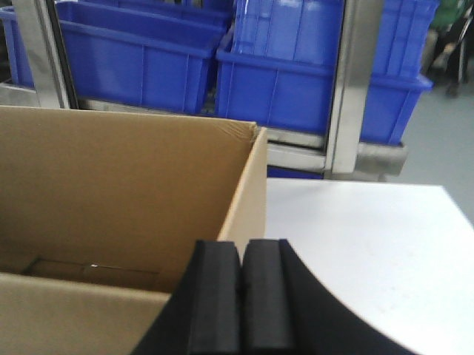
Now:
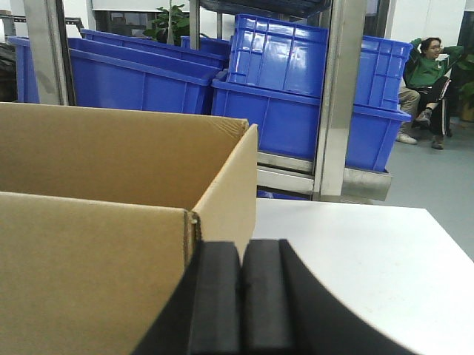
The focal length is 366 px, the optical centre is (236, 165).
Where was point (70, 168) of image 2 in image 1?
[69, 172]
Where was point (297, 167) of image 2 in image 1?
[308, 143]
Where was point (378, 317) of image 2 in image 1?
[393, 317]
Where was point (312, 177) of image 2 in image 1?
[324, 154]
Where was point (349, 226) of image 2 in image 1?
[363, 209]
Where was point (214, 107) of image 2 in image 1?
[219, 81]
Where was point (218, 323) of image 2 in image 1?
on the gripper
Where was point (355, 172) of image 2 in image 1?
[369, 147]
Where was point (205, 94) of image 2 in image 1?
[209, 65]
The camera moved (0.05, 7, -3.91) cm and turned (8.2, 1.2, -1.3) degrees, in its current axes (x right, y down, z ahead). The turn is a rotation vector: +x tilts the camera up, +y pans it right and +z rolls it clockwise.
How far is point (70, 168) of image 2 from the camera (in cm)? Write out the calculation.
Same point in image 1: (69, 172)
Lens distortion: small
Corrected for the turn = (69, 172) rotated by (-8.2, -1.2, 1.3) degrees = (57, 221)
Parallax in y = 221 - 168 = 53 px
Pixels from centre = 221 - 165 = 56 px
Depth = (focal length * move down - pixels from centre * move ahead) / parallax = (366 * 7 - 56 * (-3.91)) / 53 = (2562 - (-218.96)) / 53 = 2780.96 / 53 = 52.5 cm
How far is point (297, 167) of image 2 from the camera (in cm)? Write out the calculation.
Same point in image 1: (308, 143)
Lens distortion: small
Corrected for the turn = (308, 143) rotated by (-8.2, -1.2, 1.3) degrees = (300, 197)
Parallax in y = 197 - 167 = 30 px
Pixels from centre = 197 - 165 = 32 px
Depth = (focal length * move down - pixels from centre * move ahead) / parallax = (366 * 7 - 32 * (-3.91)) / 30 = (2562 - (-125.12)) / 30 = 2687.12 / 30 = 89.6 cm
